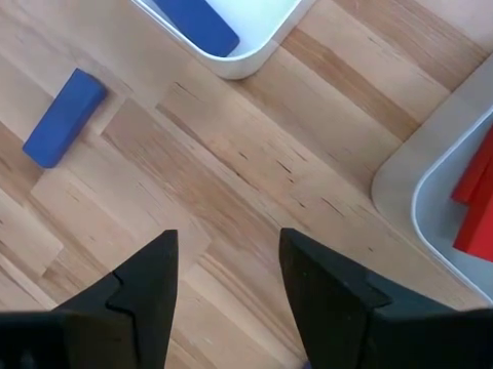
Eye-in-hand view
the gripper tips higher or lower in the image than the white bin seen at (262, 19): lower
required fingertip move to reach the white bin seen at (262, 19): right: 3.2 cm, up: 8.3 cm and forward: 16.2 cm
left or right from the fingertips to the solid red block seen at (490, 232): right
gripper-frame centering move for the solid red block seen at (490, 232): right: 15.9 cm and down: 3.8 cm
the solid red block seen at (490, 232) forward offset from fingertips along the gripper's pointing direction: 7.6 cm
